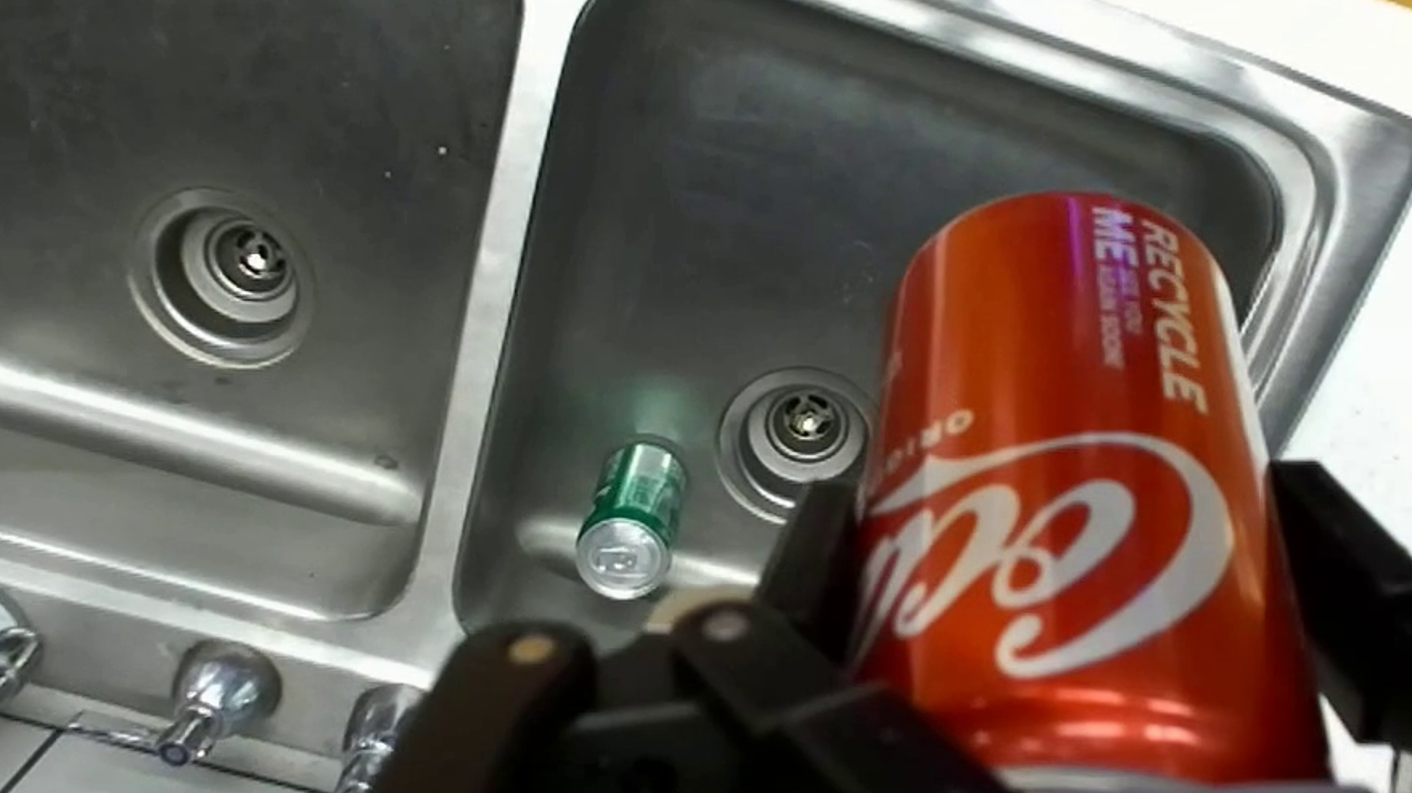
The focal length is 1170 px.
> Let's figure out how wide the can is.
5 cm.
